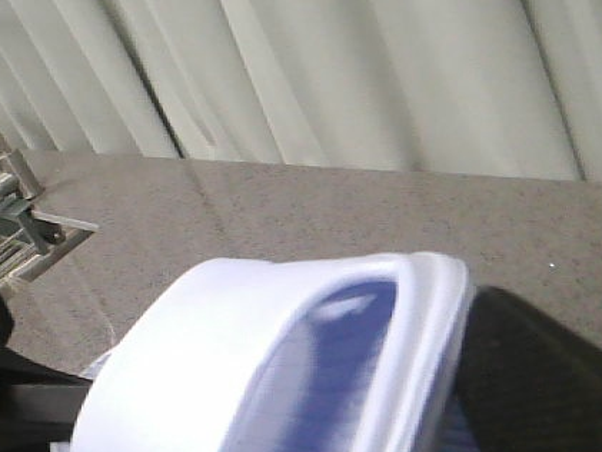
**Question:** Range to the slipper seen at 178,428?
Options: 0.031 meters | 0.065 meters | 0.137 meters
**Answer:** 0.137 meters

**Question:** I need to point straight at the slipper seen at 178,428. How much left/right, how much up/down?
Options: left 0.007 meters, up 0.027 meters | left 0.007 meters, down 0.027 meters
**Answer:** left 0.007 meters, down 0.027 meters

